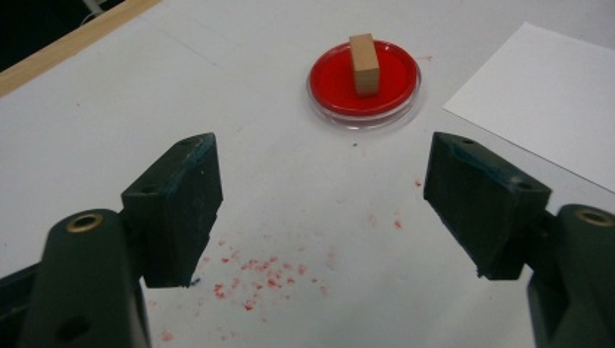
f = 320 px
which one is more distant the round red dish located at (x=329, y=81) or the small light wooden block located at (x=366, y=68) the round red dish
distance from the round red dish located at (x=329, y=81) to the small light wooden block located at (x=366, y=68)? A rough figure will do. 4 cm
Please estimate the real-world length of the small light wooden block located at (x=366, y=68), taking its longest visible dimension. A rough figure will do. 4 cm
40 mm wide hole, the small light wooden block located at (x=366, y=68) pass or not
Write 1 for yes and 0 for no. 1
